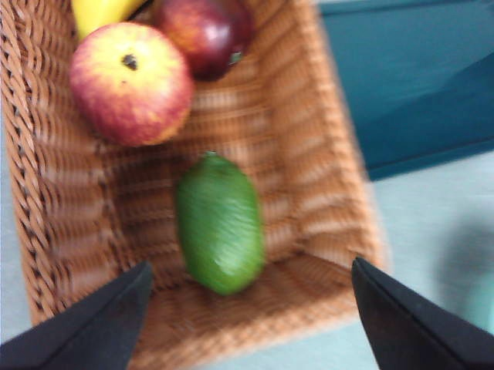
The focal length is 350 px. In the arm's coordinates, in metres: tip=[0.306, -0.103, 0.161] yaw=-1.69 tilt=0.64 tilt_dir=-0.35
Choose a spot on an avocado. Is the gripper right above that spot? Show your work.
Avocado: at (220, 223)
Spot straight below the gripper: (231, 272)
Offset right in the picture ≈ -0.007 m
Offset up in the picture ≈ 0.027 m
Picture right, in the arm's axes = (cos(yaw), sin(yaw)) = (cos(-1.69), sin(-1.69)) = (-0.119, -0.993)
Picture up, in the arm's axes = (-sin(yaw), cos(yaw)) = (0.993, -0.119)
Move = offset right × picture right + offset up × picture up = -0.007 × (-0.119, -0.993) + 0.027 × (0.993, -0.119) = (0.028, 0.004) m
Goal = tip + move = (0.306, -0.103) + (0.028, 0.004) = (0.334, -0.099) m
Distance to move = √(0.028² + 0.004²) = 0.028 m
Lined up (within 0.02 m)? 0.028 ≥ 0.02, so no
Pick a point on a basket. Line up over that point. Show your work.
Basket: at (309, 186)
Spot straight below the gripper: (231, 272)
Offset right in the picture ≈ 0.057 m
Offset up in the picture ≈ 0.060 m
Picture right, in the arm's axes = (cos(yaw), sin(yaw)) = (cos(-1.69), sin(-1.69)) = (-0.119, -0.993)
Picture up, in the arm's axes = (-sin(yaw), cos(yaw)) = (0.993, -0.119)
Move = offset right × picture right + offset up × picture up = 0.057 × (-0.119, -0.993) + 0.060 × (0.993, -0.119) = (0.053, -0.064) m
Goal = tip + move = (0.306, -0.103) + (0.053, -0.064) = (0.359, -0.167) m
Distance to move = √(0.053² + (-0.064)²) = 0.083 m
Lined up before moving (within 0.02 m)? 0.083 ≥ 0.02, so no
